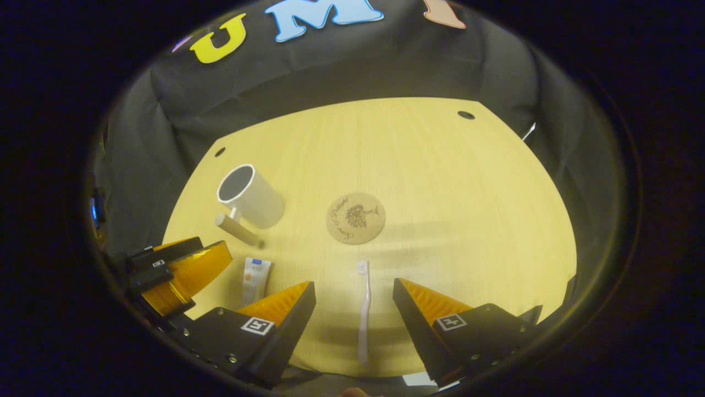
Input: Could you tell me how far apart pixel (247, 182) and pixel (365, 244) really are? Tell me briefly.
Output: It comes to 8.9in.
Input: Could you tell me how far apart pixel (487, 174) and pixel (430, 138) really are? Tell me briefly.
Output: It comes to 6.5in.
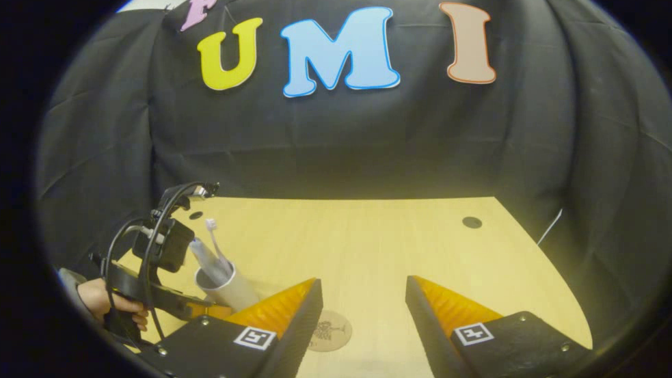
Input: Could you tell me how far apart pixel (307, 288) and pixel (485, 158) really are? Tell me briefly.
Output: It comes to 24.4in.
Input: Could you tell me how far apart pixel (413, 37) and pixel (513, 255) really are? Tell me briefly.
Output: It comes to 25.8in.
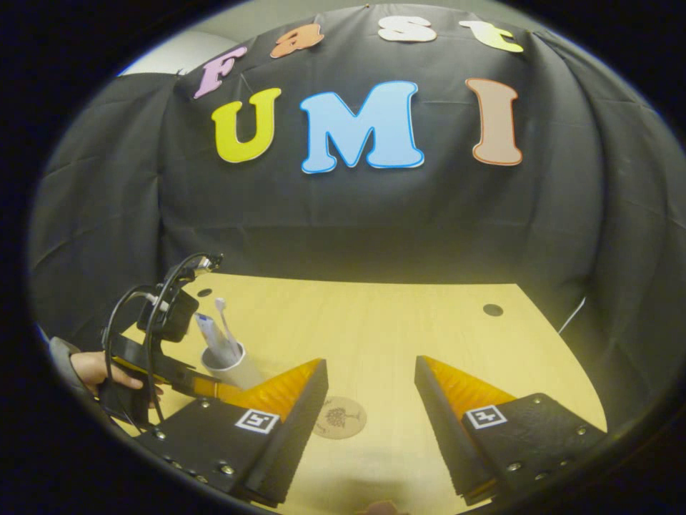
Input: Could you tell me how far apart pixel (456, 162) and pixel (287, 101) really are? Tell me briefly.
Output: It comes to 22.1in.
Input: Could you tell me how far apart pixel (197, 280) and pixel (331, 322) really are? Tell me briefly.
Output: It comes to 23.8in.
